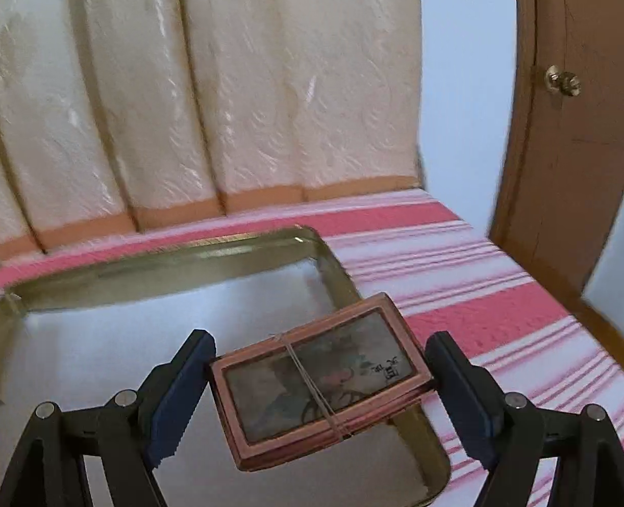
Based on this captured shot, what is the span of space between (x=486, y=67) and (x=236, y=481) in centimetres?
60.2

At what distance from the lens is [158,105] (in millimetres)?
265

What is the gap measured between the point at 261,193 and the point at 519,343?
0.304 metres

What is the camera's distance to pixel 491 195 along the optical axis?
0.547 metres

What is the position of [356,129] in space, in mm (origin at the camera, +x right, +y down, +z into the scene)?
(52, -143, 342)

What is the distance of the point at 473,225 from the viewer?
0.579m

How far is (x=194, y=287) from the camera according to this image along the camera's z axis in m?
0.241

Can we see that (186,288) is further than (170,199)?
No

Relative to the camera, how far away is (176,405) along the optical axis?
3.02 inches

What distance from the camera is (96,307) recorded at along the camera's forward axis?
220 mm

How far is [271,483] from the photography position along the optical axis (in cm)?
12.6

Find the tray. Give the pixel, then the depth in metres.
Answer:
(163,263), 0.225 metres

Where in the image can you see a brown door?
(576, 102)

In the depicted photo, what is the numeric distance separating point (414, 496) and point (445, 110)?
1.621 ft

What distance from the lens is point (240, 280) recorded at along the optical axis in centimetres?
24.7

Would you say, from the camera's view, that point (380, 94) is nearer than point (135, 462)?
No

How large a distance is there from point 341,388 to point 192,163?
0.295 metres

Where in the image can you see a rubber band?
(314, 389)

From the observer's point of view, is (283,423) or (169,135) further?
(169,135)

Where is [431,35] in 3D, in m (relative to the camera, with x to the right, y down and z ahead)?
(0.174, -0.320, 0.353)
